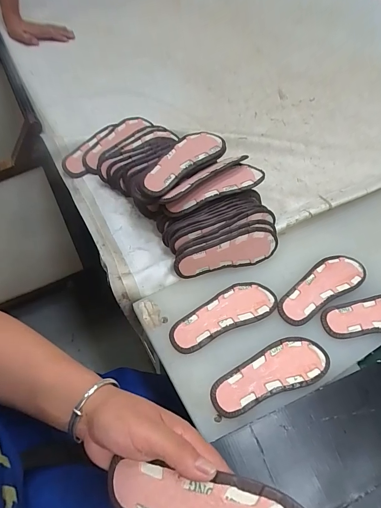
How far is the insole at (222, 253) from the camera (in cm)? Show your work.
Opposite edges: (174, 262), (277, 241)
Physical size: about 17.3 cm
Size in pixels = sqrt((277 - 174)^2 + (262 - 241)^2) = 105 px
Focal length: about 320 px
Depth = focal length * physical size / size in pixels = 320 * 17.3 / 105 = 52.7 cm
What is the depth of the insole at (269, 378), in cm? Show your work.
Opposite edges: (211, 402), (326, 352)
Physical size: about 17.5 cm
Size in pixels = sqrt((326 - 211)^2 + (402 - 352)^2) = 125 px
Depth = focal length * physical size / size in pixels = 320 * 17.5 / 125 = 44.8 cm
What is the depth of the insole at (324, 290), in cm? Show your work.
Opposite edges: (280, 314), (358, 261)
Physical size: about 15.5 cm
Size in pixels = sqrt((358 - 280)^2 + (314 - 261)^2) = 94 px
Depth = focal length * physical size / size in pixels = 320 * 15.5 / 94 = 52.8 cm
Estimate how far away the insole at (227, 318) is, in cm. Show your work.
Opposite edges: (169, 340), (271, 291)
Physical size: about 17.4 cm
Size in pixels = sqrt((271 - 169)^2 + (340 - 291)^2) = 113 px
Depth = focal length * physical size / size in pixels = 320 * 17.4 / 113 = 49.3 cm
